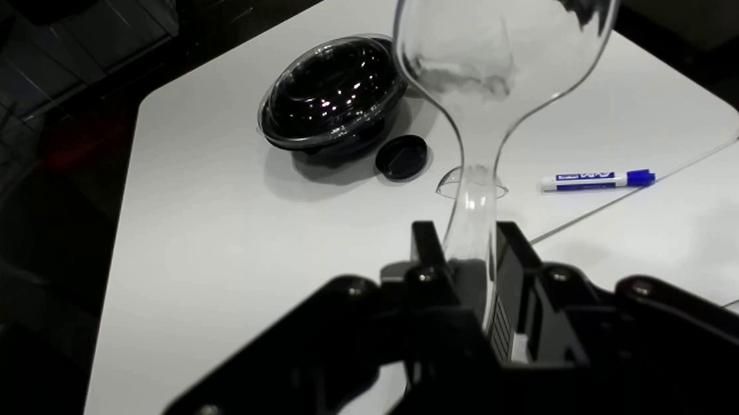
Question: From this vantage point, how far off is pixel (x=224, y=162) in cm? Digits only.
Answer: 90.2

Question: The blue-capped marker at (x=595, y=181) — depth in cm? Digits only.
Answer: 57.0

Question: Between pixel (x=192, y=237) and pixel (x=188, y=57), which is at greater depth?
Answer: pixel (x=188, y=57)

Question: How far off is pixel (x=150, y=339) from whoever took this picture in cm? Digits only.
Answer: 68.8

